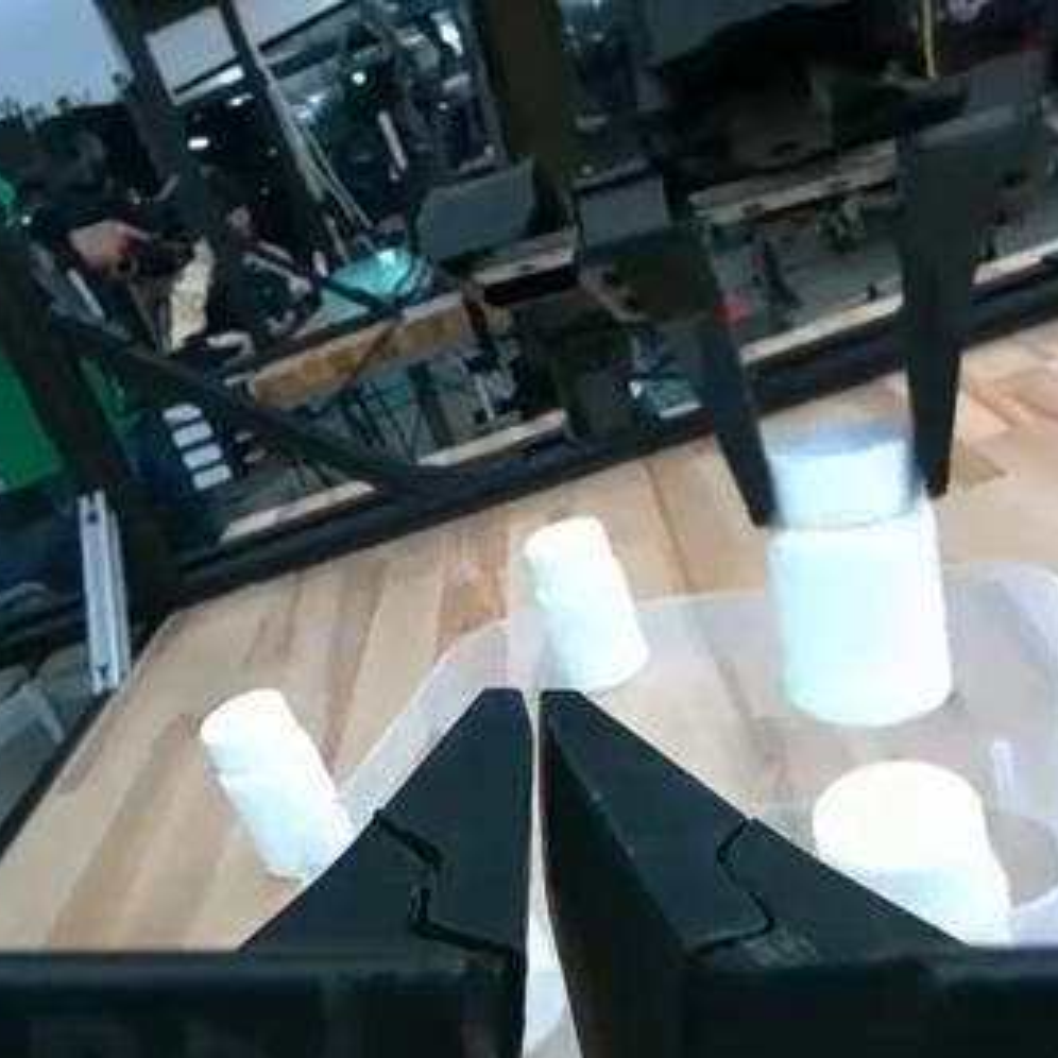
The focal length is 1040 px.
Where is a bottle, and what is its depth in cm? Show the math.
Pixel: (858, 600)
Edge pixels: (837, 425), (874, 725)
Span in pixels = √((874 - 837)² + (725 - 425)²) = 302 px
Actual span ≈ 7.7 cm
Depth = focal length × actual span / span in pixels = 1040 × 7.7 / 302 = 26.5 cm
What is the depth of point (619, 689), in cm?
47.1
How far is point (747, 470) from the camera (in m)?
0.26
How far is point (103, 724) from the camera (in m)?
0.65
